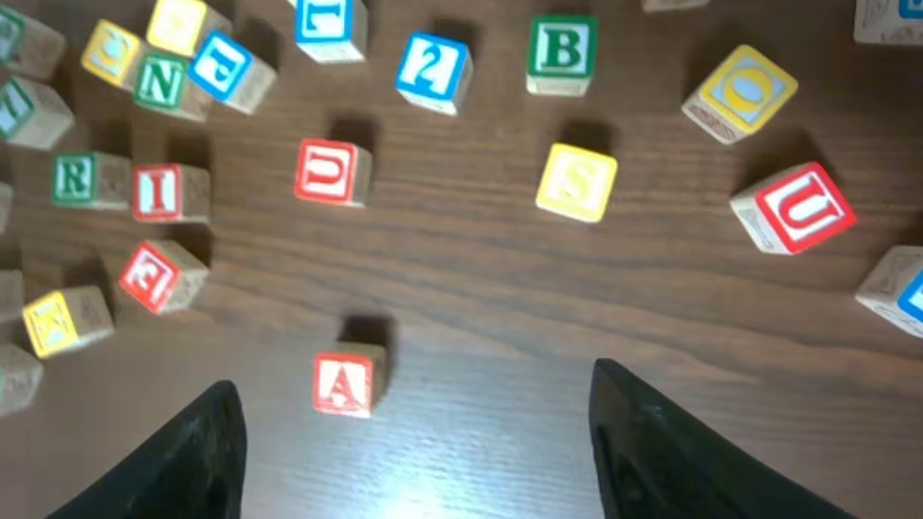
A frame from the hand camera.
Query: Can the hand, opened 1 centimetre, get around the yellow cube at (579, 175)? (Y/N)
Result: N
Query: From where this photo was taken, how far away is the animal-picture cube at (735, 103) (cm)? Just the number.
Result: 24.1
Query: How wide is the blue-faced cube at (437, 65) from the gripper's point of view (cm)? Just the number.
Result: 3.4
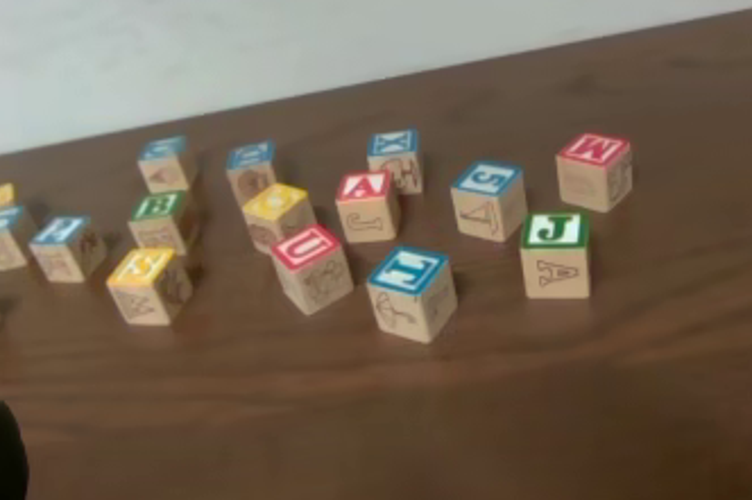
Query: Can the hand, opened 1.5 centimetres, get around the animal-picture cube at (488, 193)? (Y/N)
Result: N
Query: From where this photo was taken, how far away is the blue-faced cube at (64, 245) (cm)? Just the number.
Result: 44.2
